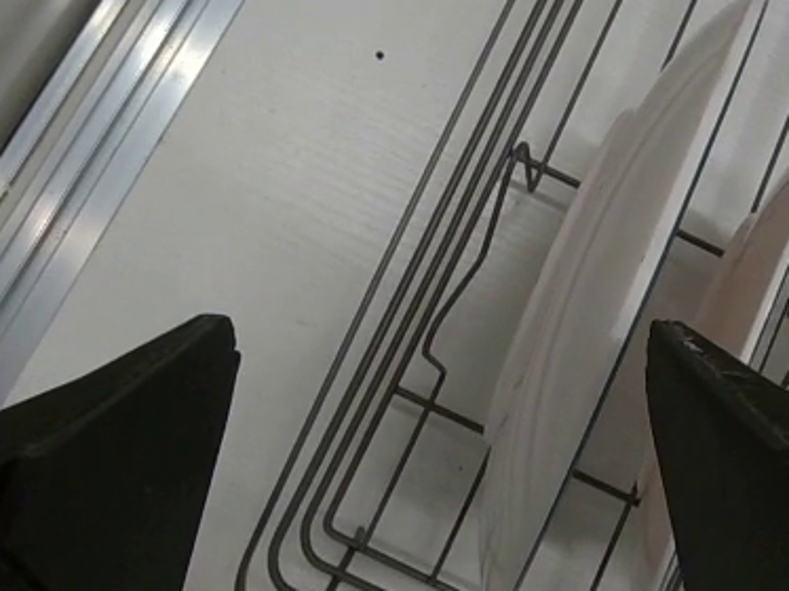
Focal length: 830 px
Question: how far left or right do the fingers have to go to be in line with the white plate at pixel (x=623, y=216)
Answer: 4cm to the right.

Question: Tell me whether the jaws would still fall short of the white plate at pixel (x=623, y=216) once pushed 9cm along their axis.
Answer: Nope.

